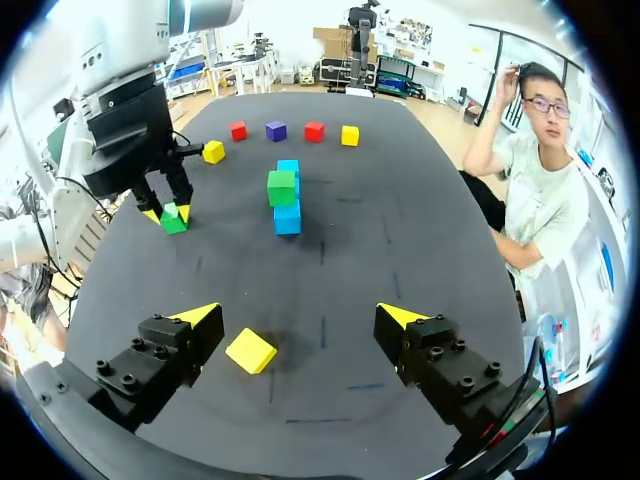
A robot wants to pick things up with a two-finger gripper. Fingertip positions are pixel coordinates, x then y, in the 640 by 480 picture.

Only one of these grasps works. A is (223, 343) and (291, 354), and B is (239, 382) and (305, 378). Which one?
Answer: A

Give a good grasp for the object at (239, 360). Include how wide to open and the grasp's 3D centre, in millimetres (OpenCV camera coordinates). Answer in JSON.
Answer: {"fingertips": [[234, 335], [278, 370]], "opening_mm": 53, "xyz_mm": [-46, 109, 166]}

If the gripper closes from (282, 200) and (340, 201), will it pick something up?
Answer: No

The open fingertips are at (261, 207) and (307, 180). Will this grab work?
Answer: Yes

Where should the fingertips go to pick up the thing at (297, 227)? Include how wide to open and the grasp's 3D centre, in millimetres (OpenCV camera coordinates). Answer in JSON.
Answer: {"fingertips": [[264, 192], [304, 185]], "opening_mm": 50, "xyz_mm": [-27, -54, 259]}

